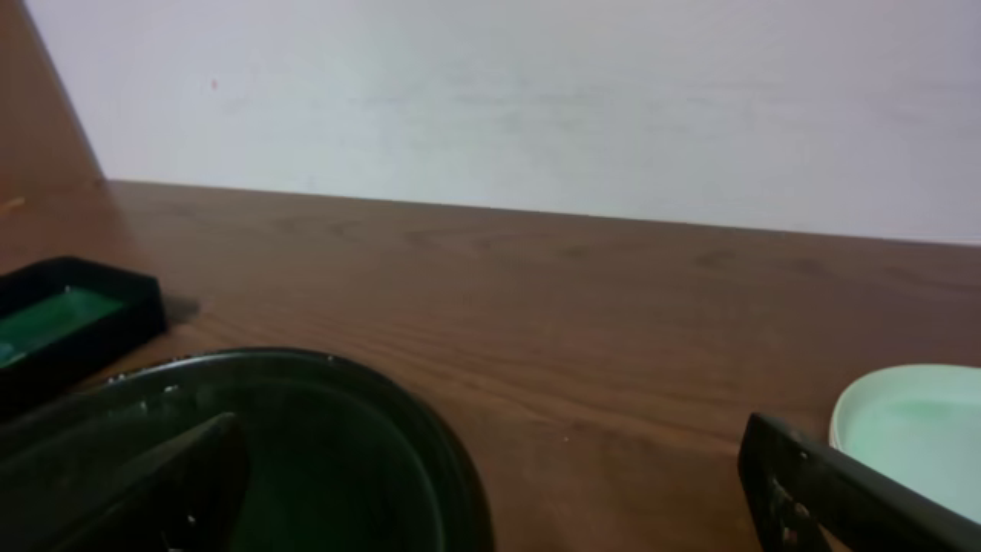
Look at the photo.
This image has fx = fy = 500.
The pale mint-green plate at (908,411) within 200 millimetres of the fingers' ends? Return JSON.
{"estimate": false}
